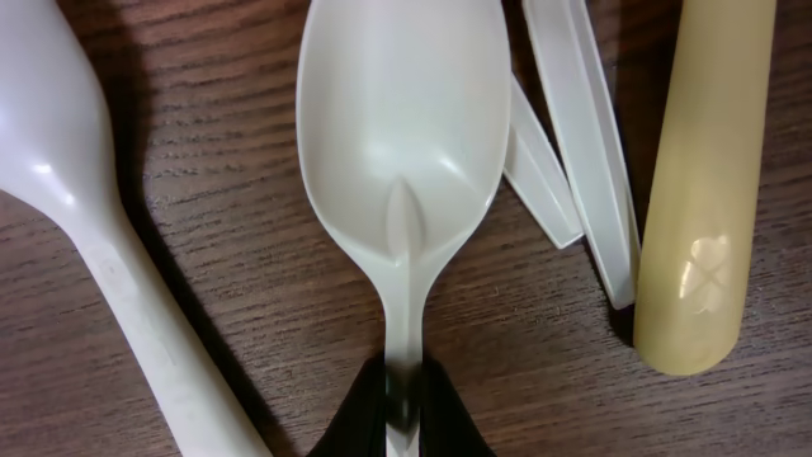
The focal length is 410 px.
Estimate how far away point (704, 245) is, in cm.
7.6
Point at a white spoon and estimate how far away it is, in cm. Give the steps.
Location: (404, 88)
Edge pixels: (306, 185), (496, 185)
Size in the image = 496 - 306 = 190 px
Actual size ≈ 3.6 cm
Depth = focal length * actual size / size in the image = 410 * 3.6 / 190 = 7.8 cm
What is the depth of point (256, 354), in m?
0.096
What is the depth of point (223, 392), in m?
0.093
